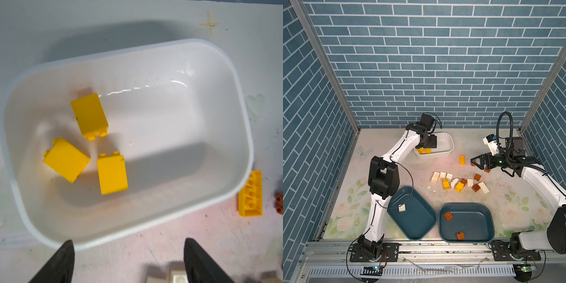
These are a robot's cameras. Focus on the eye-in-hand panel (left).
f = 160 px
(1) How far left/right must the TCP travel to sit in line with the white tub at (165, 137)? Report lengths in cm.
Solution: Should be 5.5 centimetres right.
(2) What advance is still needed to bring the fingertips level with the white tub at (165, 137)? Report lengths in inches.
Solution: 5.9 inches in the pointing direction.
